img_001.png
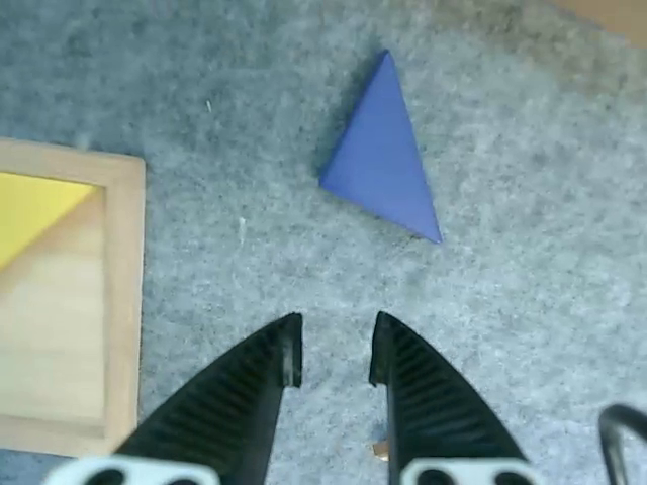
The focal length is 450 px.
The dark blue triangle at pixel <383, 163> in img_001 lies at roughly 153mm from the camera.
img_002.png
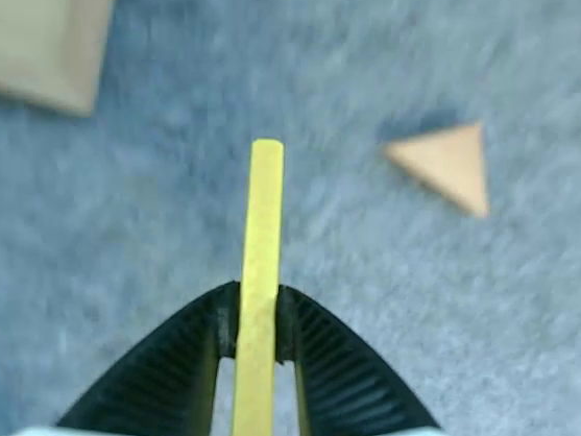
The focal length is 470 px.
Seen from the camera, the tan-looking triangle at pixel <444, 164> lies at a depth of 170mm.
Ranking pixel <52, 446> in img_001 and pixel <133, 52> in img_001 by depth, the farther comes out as pixel <52, 446> in img_001.
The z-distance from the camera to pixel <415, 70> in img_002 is 168mm.
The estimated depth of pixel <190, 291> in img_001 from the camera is 173mm.
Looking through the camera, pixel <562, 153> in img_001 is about 164mm away.
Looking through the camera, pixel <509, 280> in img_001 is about 176mm away.
